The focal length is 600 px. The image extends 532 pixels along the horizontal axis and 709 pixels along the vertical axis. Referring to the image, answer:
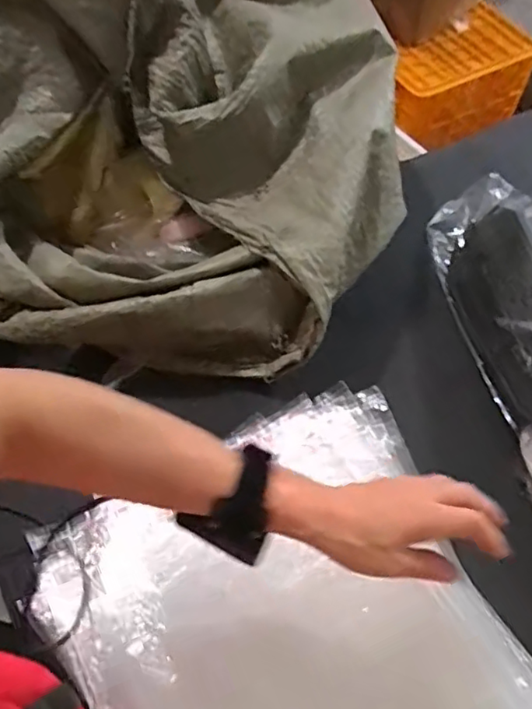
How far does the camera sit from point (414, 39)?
60.76 inches

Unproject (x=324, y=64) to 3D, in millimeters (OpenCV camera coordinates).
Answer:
(64, -315, 678)

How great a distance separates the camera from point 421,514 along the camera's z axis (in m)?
0.372

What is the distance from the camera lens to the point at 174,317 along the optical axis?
24.18 inches

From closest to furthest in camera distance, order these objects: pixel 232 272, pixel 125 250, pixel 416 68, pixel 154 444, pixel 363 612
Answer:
1. pixel 154 444
2. pixel 363 612
3. pixel 232 272
4. pixel 125 250
5. pixel 416 68

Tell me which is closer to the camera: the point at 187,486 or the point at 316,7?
the point at 187,486

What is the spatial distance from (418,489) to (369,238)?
1.076 ft

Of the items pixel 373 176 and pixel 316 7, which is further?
pixel 316 7

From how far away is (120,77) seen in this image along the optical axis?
719mm

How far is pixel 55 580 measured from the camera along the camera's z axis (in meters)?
0.522

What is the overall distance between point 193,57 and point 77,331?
0.310 metres

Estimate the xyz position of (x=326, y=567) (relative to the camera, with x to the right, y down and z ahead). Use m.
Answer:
(0.054, 0.192, 0.526)

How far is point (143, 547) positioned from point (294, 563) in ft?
0.441

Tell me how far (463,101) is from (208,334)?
132.4cm

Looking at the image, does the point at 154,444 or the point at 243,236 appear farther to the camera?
the point at 243,236

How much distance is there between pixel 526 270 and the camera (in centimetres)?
64.2

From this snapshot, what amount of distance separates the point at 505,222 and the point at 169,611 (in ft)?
1.764

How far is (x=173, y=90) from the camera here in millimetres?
649

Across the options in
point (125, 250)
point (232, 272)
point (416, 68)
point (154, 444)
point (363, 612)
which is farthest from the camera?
point (416, 68)

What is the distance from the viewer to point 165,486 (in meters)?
0.353

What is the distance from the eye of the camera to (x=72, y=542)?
1.723 ft

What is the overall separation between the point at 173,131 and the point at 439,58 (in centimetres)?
115.9

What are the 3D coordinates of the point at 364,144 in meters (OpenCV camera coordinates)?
(0.101, -0.213, 0.627)
